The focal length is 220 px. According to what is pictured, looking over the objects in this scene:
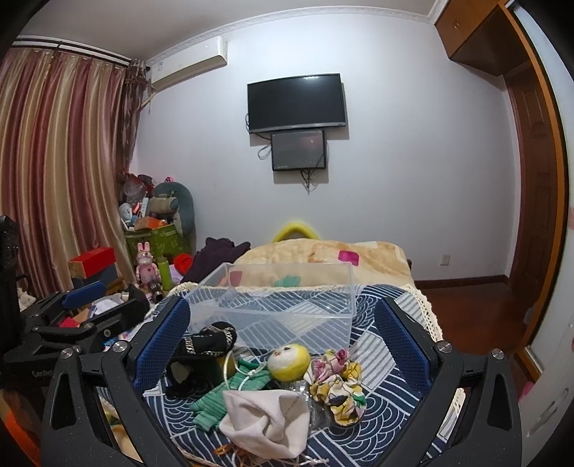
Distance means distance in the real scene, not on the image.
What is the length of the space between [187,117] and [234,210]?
0.99m

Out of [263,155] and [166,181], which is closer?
[263,155]

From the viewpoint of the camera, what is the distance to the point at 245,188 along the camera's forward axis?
1712 mm

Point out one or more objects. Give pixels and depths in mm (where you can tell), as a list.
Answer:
- clear plastic box (287, 305)
- television (297, 102): 1389 mm
- black pouch (201, 356): 200 mm
- white cloth bag (265, 420): 123 mm
- doll (272, 370): 209 mm
- smaller screen (299, 150): 1474 mm

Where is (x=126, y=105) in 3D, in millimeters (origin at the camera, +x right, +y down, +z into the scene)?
(-1512, -1307, 1475)

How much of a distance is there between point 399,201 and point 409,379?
1.66m

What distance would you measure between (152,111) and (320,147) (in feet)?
5.71

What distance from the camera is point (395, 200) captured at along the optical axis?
1469mm

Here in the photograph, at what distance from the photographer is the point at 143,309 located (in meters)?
0.14

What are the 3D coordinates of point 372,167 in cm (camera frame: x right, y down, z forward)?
(65.8, -51.4, 145.1)

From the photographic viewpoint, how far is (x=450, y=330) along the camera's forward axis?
103.1 centimetres

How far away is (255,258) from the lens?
0.90 metres

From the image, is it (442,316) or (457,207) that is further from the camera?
(457,207)

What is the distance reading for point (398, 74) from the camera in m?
1.19

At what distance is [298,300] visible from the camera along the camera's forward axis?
408 mm

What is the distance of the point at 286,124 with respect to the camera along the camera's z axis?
1450mm

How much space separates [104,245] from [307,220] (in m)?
1.68

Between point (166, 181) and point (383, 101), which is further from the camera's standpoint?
point (166, 181)
